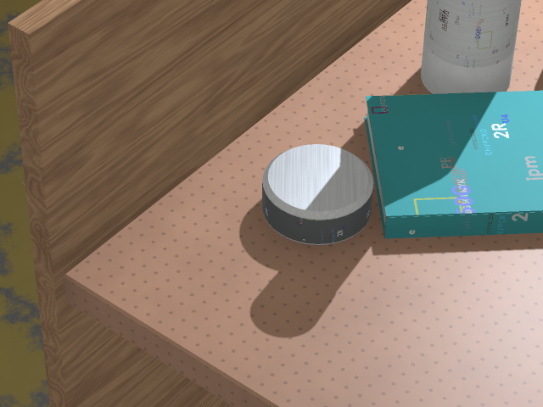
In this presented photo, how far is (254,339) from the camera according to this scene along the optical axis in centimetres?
125.6

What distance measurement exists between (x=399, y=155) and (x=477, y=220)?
0.285 ft

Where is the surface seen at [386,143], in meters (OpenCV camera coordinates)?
(0.091, -0.047, 1.381)

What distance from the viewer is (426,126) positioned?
1397 mm

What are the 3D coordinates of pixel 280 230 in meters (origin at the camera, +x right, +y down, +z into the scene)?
(0.007, 0.020, 1.327)

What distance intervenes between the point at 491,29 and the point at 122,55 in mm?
330

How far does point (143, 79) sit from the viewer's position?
1.27 meters

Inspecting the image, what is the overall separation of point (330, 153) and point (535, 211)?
164 millimetres

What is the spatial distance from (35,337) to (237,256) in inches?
39.71

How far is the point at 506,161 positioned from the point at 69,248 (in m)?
0.35

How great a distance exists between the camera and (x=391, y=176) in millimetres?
1353

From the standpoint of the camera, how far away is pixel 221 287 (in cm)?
129.4

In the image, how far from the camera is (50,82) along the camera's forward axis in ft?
3.87

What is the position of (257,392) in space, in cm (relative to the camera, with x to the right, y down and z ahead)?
(-1.0, 13.2, 122.0)

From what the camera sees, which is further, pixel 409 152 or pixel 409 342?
pixel 409 152

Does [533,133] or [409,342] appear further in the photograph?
[533,133]

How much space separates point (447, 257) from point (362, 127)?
0.530ft

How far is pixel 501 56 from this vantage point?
1.43m

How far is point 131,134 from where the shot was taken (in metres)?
1.29

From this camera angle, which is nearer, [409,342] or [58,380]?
[409,342]

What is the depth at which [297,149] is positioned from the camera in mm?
1356
